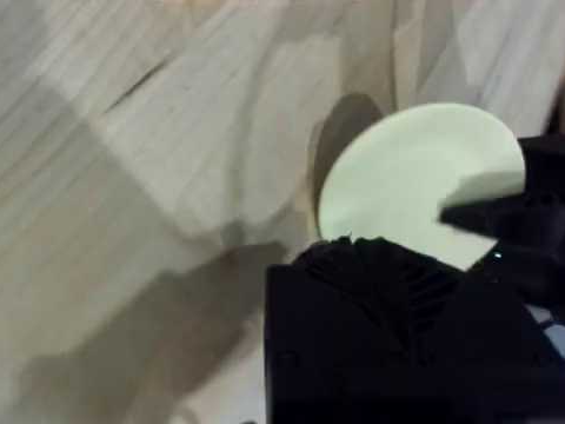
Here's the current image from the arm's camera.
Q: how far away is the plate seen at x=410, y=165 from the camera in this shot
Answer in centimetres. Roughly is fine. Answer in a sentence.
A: Seen from the camera, the plate seen at x=410, y=165 lies at a depth of 24 cm.
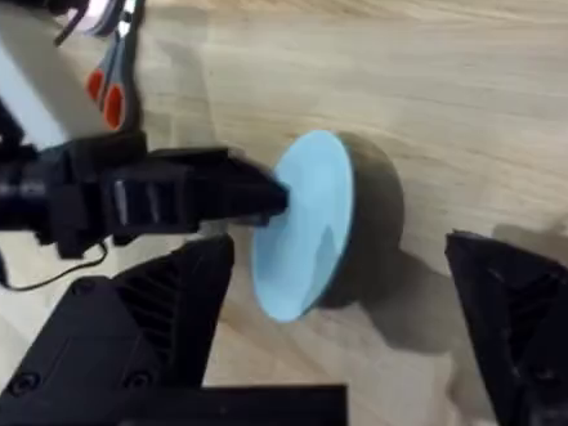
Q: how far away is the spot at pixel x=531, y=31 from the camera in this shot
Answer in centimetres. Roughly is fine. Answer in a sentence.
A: Seen from the camera, the spot at pixel x=531, y=31 lies at a depth of 22 cm.
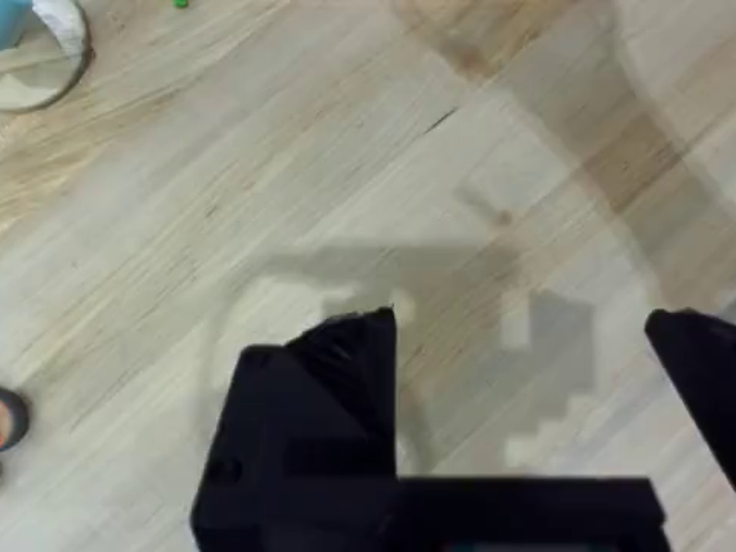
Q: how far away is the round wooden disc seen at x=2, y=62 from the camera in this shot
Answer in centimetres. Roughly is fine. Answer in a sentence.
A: Seen from the camera, the round wooden disc seen at x=2, y=62 lies at a depth of 41 cm.
